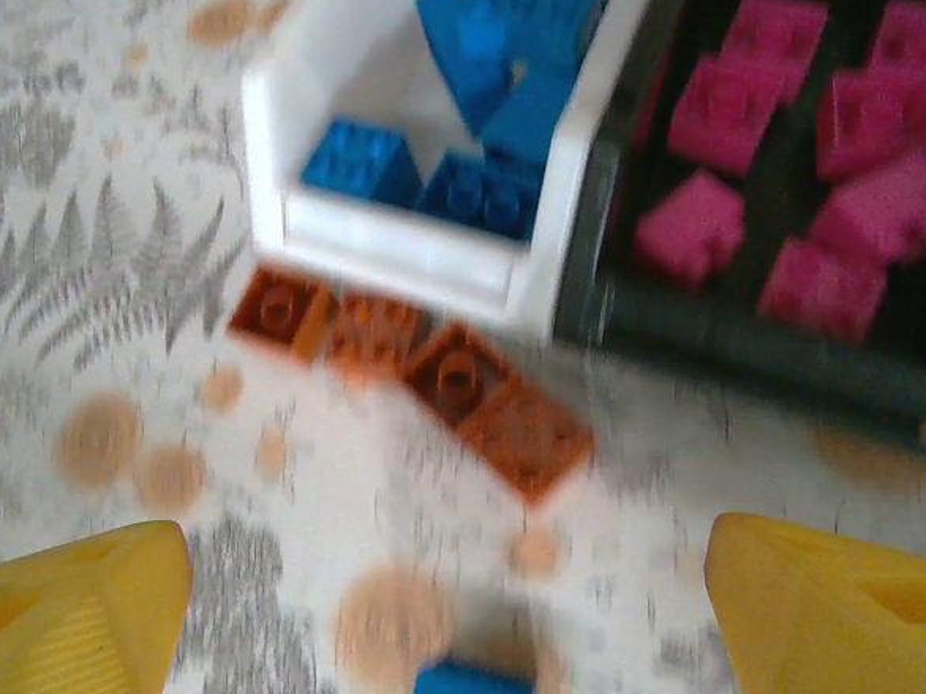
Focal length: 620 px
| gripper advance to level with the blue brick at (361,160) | 6.4 inches |
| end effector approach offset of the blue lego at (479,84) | 7.6 inches |
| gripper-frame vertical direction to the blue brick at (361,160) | up |
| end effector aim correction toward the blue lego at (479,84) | 0.6 inches right, 2.0 inches up |
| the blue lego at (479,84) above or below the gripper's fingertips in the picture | above |
